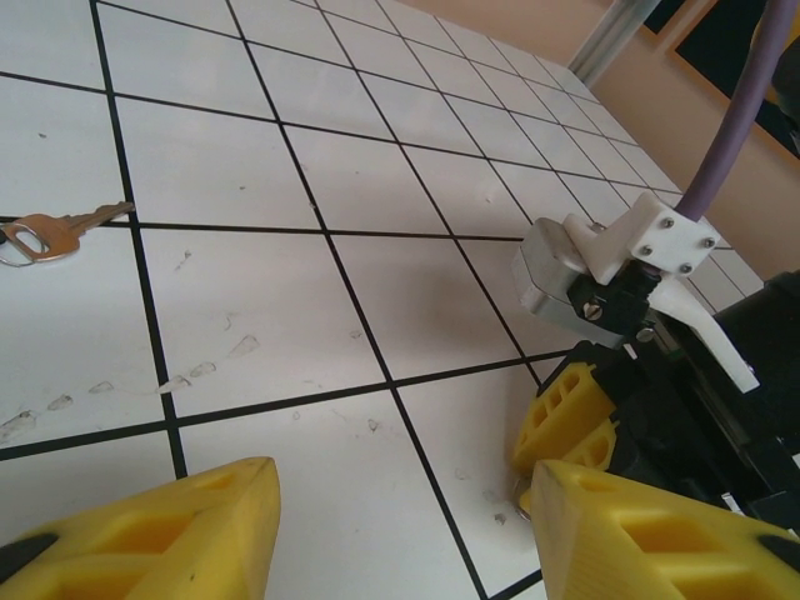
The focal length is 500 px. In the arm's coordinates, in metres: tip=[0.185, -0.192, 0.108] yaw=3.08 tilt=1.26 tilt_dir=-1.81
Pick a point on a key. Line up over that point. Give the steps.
Key: at (56, 234)
Where the gripper would land: (254, 598)
Offset right in the picture ≈ -0.110 m
Offset up in the picture ≈ 0.120 m
Picture right, in the arm's axes = (cos(yaw), sin(yaw)) = (cos(3.08), sin(3.08)) = (-0.998, 0.062)
Picture up, in the arm's axes = (-sin(yaw), cos(yaw)) = (-0.062, -0.998)
Move = offset right × picture right + offset up × picture up = -0.110 × (-0.998, 0.062) + 0.120 × (-0.062, -0.998) = (0.102, -0.127) m
Target = tip + move = (0.185, -0.192) + (0.102, -0.127) = (0.287, -0.319) m
Distance to move = √(0.102² + (-0.127)²) = 0.163 m
Lined up before the move (within 0.02 m)? 0.163 ≥ 0.02, so no
